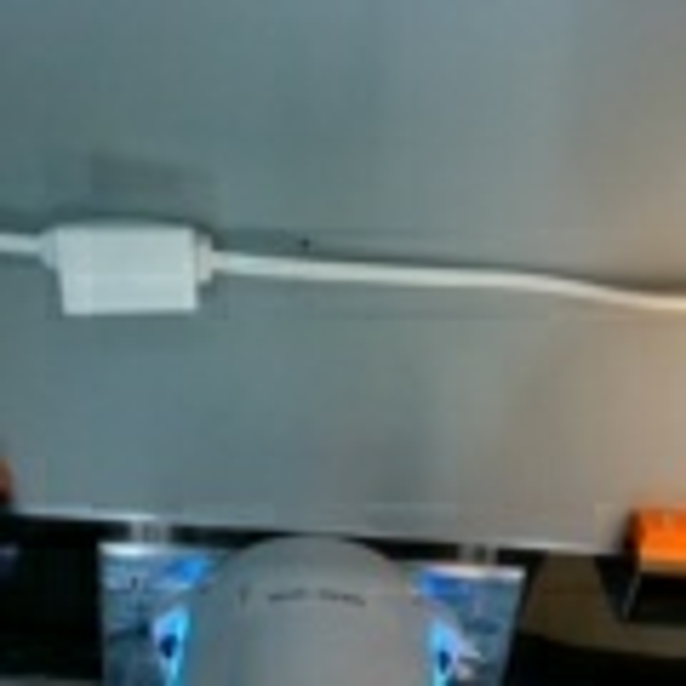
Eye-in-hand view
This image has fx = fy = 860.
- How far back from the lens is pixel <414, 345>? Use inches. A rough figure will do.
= 13
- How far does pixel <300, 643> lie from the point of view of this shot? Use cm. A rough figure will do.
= 44
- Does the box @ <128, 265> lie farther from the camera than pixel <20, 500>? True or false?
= false
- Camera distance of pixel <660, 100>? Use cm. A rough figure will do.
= 30
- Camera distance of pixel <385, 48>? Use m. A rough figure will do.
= 0.29
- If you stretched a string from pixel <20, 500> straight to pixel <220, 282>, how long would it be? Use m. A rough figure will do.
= 0.13
